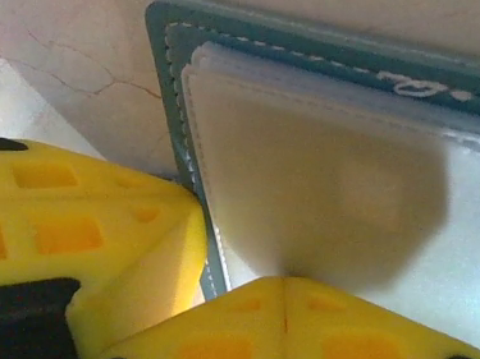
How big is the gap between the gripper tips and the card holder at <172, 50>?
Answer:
About 5.0 cm straight-line.
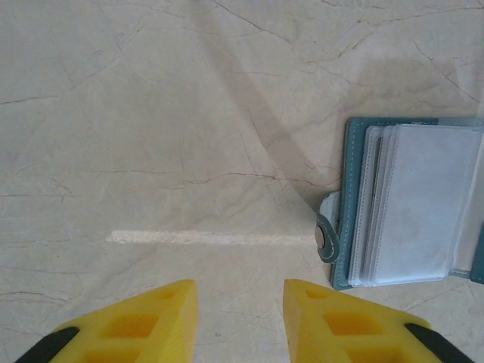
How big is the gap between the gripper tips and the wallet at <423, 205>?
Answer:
About 13.4 cm straight-line.
